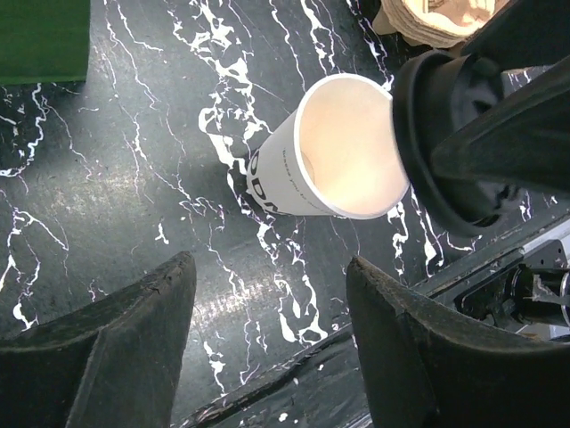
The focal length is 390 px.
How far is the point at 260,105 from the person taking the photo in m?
0.330

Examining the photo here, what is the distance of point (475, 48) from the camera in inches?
7.08

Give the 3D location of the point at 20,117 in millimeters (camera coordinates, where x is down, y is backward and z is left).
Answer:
(-64, -248, 175)

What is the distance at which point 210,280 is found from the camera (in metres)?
0.295

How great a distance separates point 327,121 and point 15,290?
8.90 inches

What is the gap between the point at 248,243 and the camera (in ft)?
1.024

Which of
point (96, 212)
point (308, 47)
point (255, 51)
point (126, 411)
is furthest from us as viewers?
point (308, 47)

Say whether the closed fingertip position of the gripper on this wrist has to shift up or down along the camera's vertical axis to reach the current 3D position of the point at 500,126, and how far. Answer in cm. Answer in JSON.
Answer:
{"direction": "up", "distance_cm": 4.7}

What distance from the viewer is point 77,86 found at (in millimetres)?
266

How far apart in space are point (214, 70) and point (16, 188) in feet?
0.554

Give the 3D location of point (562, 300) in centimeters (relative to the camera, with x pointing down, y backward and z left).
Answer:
(8.9, -39.5, -28.3)

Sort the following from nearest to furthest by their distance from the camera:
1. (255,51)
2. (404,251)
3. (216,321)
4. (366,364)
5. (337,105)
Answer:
(366,364), (337,105), (216,321), (255,51), (404,251)

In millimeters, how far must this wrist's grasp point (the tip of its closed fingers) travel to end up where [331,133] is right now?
133

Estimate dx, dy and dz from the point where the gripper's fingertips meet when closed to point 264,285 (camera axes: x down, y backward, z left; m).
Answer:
(0.039, -0.165, 0.011)

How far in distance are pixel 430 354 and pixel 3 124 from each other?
28.5 centimetres

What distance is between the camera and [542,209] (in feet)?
1.636

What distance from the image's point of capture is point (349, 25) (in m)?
0.384

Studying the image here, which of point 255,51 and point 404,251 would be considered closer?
point 255,51

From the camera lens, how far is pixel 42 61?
0.224 m

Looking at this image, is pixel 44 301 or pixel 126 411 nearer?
pixel 126 411

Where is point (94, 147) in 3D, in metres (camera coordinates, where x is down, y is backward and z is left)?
(-0.047, -0.267, 0.134)

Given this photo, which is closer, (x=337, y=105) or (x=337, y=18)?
(x=337, y=105)

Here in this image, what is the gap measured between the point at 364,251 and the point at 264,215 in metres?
0.108

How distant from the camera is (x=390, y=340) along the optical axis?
0.091 meters

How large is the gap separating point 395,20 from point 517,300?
33.0cm

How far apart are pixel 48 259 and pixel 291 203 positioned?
0.165 metres

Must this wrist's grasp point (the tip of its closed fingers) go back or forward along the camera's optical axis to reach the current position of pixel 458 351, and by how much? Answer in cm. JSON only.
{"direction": "back", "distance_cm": 9.0}
